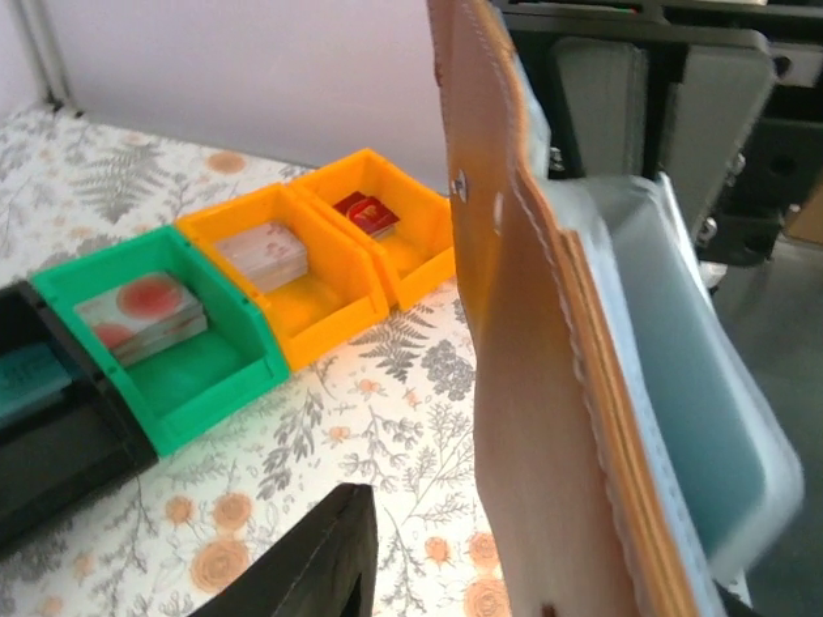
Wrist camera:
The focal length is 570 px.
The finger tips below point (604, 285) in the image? Yes.
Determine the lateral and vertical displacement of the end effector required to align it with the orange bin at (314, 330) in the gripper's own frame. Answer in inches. You'd move 5.8 in left and 6.3 in down.
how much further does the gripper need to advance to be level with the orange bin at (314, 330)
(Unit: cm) It's 38.5 cm.
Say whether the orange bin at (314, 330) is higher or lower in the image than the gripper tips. In the image, the orange bin at (314, 330) appears higher than the gripper tips.
